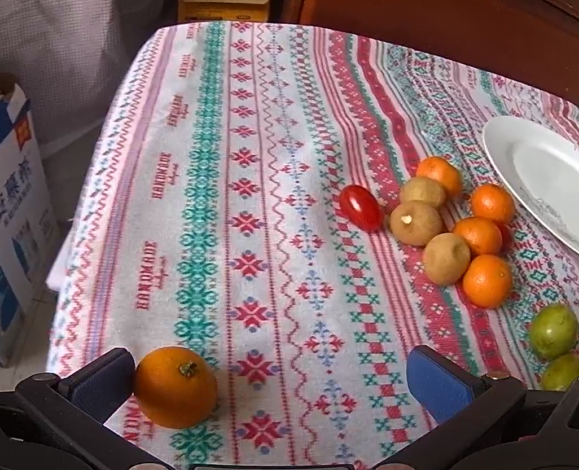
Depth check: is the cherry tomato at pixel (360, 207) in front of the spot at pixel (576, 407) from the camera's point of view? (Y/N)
N
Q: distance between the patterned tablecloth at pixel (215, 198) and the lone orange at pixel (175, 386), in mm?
Best guess: 126 millimeters.
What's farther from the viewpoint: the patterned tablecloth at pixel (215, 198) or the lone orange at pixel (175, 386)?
The patterned tablecloth, I'd say.
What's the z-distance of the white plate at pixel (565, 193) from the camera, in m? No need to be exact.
Its depth is about 0.33 meters.
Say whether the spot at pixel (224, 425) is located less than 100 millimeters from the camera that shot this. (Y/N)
N
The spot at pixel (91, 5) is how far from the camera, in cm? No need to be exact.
The depth is 40 centimeters.
